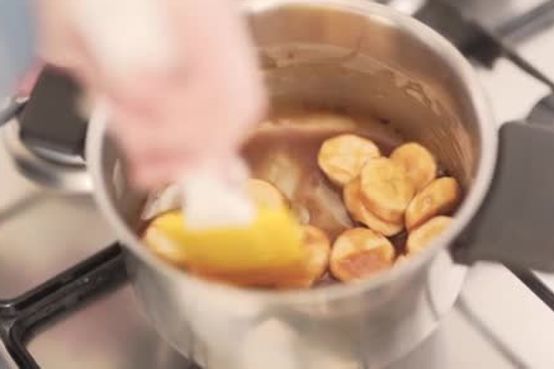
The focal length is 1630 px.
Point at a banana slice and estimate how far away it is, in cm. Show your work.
Location: (360, 255)
Edge pixels: (328, 263), (392, 246)
Size in pixels = √((392 - 328)² + (263 - 246)²) = 66 px
True size ≈ 3.3 cm
Depth = focal length × true size / size in pixels = 1630 × 3.3 / 66 = 81.5 cm
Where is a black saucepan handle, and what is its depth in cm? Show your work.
Location: (524, 203)
Edge pixels: (505, 261), (548, 128)
Size in pixels = √((548 - 505)² + (261 - 128)²) = 140 px
True size ≈ 6.6 cm
Depth = focal length × true size / size in pixels = 1630 × 6.6 / 140 = 76.8 cm
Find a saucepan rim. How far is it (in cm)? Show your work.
Location: (337, 289)
Edge pixels: (117, 232), (486, 95)
Size in pixels = √((486 - 117)² + (232 - 95)²) = 394 px
True size ≈ 18.9 cm
Depth = focal length × true size / size in pixels = 1630 × 18.9 / 394 = 78.2 cm
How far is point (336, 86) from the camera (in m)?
0.911
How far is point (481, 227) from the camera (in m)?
0.766
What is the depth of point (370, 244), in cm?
83.3
